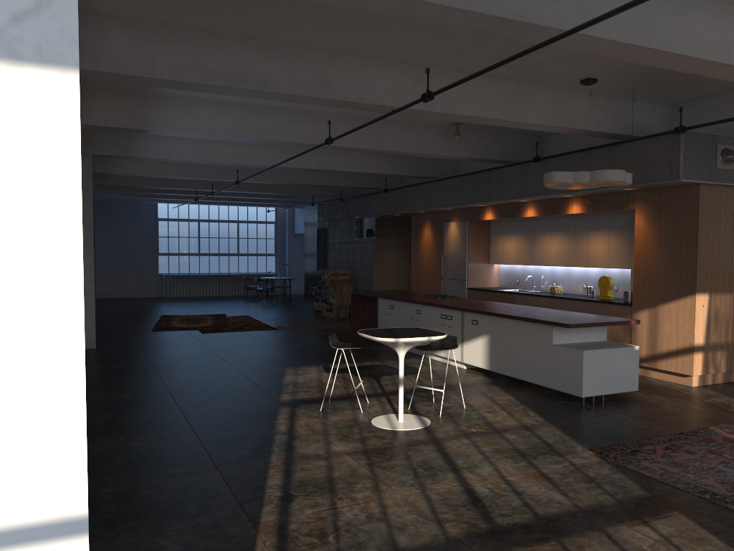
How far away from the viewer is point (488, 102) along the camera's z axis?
795 centimetres

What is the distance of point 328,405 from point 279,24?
4.11 meters

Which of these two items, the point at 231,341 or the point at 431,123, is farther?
the point at 231,341

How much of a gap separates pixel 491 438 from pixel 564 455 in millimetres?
771

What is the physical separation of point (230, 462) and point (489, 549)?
249 centimetres

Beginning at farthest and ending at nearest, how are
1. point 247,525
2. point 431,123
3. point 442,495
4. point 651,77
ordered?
1. point 431,123
2. point 651,77
3. point 442,495
4. point 247,525

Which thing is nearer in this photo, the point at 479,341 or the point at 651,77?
the point at 651,77

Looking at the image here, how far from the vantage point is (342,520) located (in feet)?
13.8

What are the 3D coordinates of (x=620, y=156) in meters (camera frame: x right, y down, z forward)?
(3.18, -1.86, 8.91)

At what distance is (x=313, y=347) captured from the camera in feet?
38.7

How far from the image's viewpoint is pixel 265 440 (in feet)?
19.7

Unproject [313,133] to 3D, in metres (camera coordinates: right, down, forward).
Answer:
(-1.27, -2.45, 9.99)

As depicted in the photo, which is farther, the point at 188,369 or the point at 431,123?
the point at 431,123

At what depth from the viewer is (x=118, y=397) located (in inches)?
303

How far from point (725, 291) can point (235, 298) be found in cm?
1858

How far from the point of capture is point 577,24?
485 centimetres

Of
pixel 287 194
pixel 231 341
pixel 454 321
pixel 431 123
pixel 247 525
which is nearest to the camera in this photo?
pixel 247 525

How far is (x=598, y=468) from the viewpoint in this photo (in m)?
5.29

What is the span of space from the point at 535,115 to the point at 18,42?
8070 mm

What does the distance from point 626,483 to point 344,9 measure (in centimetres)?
470

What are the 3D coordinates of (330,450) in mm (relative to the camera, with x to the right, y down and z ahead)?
(-574, 1444, 5706)

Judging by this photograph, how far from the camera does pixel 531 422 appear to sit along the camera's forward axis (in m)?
6.68

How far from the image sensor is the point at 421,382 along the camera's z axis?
874 centimetres
